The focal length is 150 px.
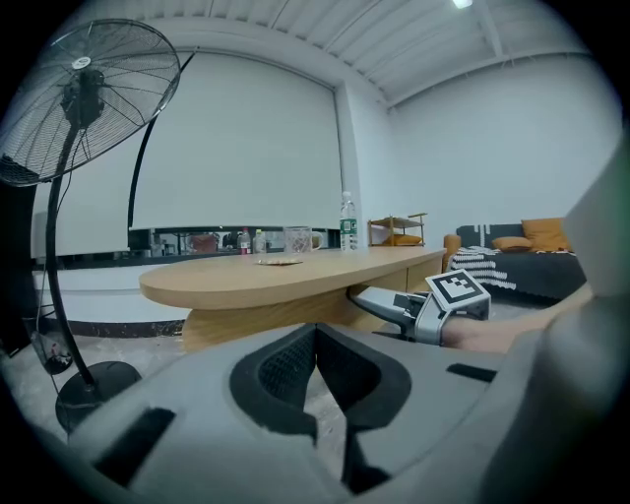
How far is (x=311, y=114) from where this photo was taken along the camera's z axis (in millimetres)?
1246

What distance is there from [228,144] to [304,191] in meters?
0.716

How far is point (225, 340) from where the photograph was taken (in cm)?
12.2

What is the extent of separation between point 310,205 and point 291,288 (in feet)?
4.067

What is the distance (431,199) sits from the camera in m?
1.611

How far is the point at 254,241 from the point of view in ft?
2.986

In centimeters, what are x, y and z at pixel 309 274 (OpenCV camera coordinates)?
(-0.7, 2.4, 15.8)

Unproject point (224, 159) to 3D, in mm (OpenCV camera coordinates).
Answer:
(-654, -660, 870)

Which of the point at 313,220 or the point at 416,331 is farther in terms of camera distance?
the point at 313,220

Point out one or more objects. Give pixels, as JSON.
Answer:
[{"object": "tabletop", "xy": [294, 276]}, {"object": "sofa", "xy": [522, 261]}]

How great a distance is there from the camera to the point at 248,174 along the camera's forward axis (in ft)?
3.198

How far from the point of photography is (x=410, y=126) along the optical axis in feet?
5.291

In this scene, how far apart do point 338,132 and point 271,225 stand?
1385 millimetres

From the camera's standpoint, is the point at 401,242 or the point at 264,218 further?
the point at 401,242

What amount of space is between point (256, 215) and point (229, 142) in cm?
61.0

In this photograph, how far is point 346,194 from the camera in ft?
1.809

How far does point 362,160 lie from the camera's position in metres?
1.352

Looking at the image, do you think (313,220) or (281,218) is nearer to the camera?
(281,218)
